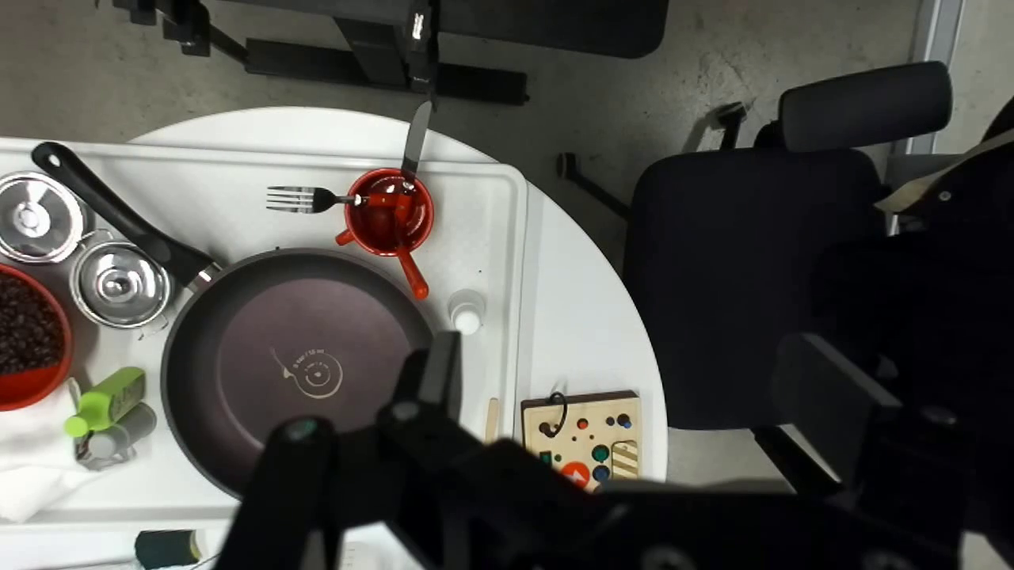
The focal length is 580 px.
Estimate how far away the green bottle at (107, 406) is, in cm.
59.4
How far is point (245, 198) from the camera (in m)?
0.650
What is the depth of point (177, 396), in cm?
63.7
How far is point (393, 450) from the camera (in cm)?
10.9
